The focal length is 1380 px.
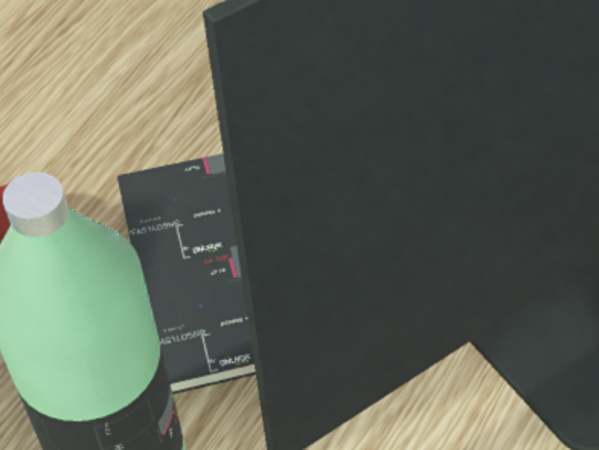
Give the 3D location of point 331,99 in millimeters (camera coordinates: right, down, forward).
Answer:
(14, -56, 620)

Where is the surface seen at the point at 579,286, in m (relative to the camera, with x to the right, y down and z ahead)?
(0.211, 0.046, 1.024)

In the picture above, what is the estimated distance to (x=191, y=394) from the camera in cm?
99.8

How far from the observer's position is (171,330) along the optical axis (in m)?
1.014

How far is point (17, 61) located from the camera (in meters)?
1.204

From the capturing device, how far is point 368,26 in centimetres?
59.9

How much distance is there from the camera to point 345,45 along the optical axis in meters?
0.598

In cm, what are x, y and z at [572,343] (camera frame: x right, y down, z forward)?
(19.9, 8.7, 99.4)

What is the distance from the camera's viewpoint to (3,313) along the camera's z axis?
0.753 metres

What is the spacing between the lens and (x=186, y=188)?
1.092 metres

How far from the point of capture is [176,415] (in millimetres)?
901

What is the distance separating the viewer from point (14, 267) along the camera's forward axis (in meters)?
0.736
